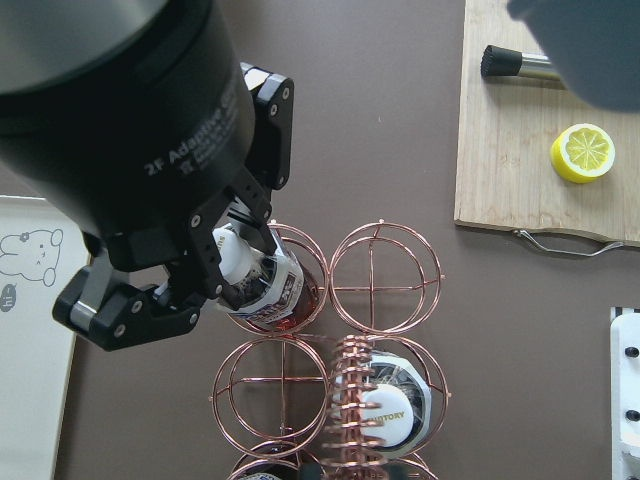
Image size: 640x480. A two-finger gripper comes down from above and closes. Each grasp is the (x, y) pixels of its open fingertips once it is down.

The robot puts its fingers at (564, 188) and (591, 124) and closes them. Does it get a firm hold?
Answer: Yes

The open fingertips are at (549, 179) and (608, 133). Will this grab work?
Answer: Yes

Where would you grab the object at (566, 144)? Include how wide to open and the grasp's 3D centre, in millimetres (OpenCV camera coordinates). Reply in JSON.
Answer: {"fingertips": [[552, 129], [604, 185]], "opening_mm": 81, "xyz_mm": [276, -92, 497]}

